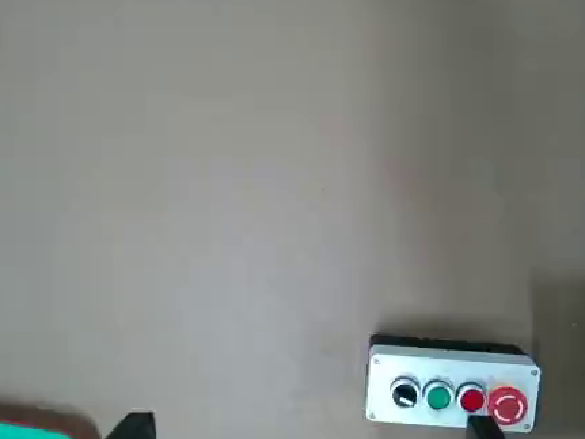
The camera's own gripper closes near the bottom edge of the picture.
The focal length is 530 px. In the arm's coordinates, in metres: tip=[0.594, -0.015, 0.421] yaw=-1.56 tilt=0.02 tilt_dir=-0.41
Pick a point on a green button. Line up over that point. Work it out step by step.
Green button: pixel (439, 397)
Going straight down, the gripper lands at: (339, 255)
Gap right in the picture ≈ 0.099 m
Gap up in the picture ≈ -0.133 m
Picture right, in the arm's axes = (cos(yaw), sin(yaw)) = (cos(-1.56), sin(-1.56)) = (0.011, -1.000)
Picture up, in the arm's axes = (-sin(yaw), cos(yaw)) = (1.000, 0.011)
Move = gap right × picture right + gap up × picture up = 0.099 × (0.011, -1.000) + (-0.133) × (1.000, 0.011) = (-0.132, -0.100) m
Goal = tip + move = (0.594, -0.015) + (-0.132, -0.100) = (0.462, -0.115) m
Distance to move = √((-0.132)² + (-0.100)²) = 0.166 m
Lined up to begin with (within 0.02 m)? 0.166 ≥ 0.02, so no
